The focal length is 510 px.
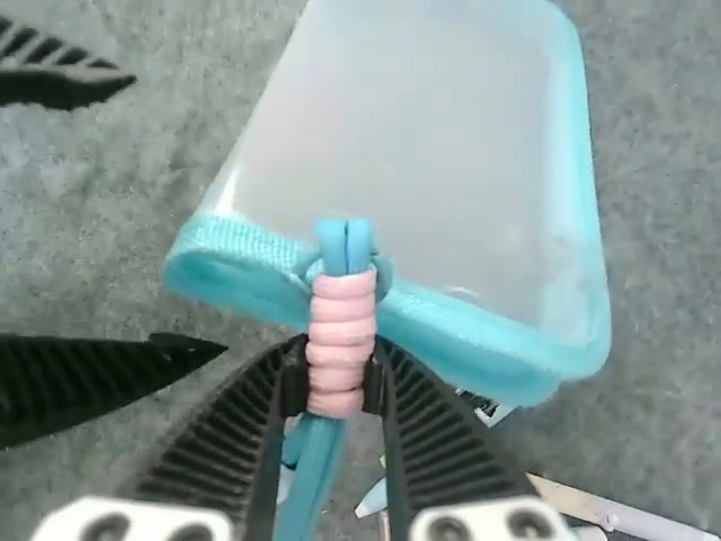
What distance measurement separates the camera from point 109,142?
0.766ft

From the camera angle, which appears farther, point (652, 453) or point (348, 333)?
point (652, 453)

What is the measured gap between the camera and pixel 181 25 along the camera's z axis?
24.4cm

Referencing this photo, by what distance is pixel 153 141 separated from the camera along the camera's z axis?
0.236 m

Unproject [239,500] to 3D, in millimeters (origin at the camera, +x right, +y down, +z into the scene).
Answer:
(-21, 36, 80)

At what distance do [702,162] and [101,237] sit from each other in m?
0.304

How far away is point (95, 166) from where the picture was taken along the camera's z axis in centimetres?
23.2

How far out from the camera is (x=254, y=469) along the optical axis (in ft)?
0.285

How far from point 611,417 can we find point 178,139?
24.7 cm

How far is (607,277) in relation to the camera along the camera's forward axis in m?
0.258

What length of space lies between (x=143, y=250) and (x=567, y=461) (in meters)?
0.222

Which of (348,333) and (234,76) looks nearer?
(348,333)

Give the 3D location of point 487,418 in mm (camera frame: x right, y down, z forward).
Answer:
(53, 68, 233)

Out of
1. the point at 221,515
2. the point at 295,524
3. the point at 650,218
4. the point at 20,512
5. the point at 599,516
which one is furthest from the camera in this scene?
the point at 650,218

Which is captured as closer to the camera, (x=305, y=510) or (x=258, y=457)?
(x=258, y=457)

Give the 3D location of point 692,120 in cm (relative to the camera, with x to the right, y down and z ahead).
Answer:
(17.2, -8.1, 27.4)

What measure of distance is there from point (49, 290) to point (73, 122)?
0.252 ft

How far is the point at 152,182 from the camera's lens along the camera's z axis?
0.234 metres

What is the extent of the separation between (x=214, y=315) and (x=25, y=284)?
8.2 centimetres

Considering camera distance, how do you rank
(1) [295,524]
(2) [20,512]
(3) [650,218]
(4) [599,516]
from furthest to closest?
(3) [650,218] > (4) [599,516] > (2) [20,512] > (1) [295,524]

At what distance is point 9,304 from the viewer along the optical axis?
22.1cm

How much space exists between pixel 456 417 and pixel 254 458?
0.039 m

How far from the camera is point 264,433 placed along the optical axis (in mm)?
96
